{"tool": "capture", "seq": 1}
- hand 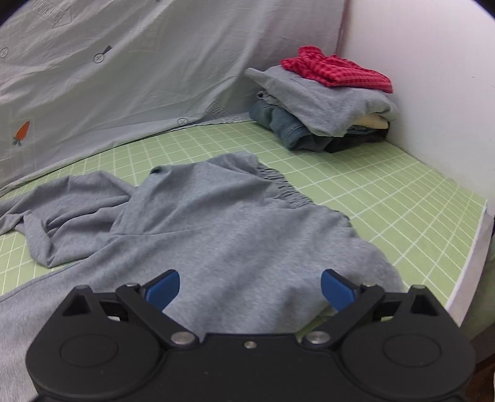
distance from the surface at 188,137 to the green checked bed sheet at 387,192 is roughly 18.1 inches
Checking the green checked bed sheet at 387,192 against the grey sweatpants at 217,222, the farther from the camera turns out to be the green checked bed sheet.
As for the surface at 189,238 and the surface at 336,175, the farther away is the surface at 336,175.
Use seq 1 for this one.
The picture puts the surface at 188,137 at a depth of 20.7 inches.
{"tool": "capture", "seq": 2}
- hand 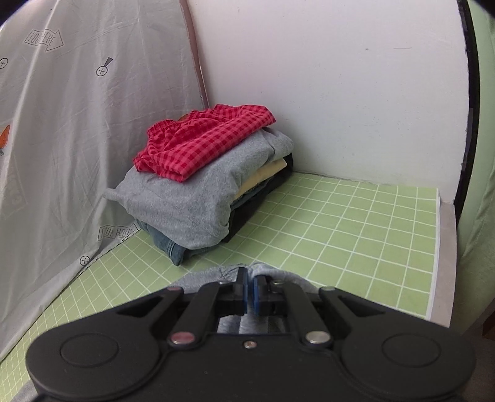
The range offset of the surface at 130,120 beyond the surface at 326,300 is 15.1 inches.
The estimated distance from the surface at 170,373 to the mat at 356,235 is 15.2 inches.
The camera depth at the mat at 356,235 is 14.6 inches.
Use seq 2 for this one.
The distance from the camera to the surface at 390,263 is 11.9 inches.
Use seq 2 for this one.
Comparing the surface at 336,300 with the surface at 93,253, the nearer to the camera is the surface at 336,300.
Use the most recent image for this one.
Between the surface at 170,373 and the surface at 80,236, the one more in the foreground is the surface at 170,373.
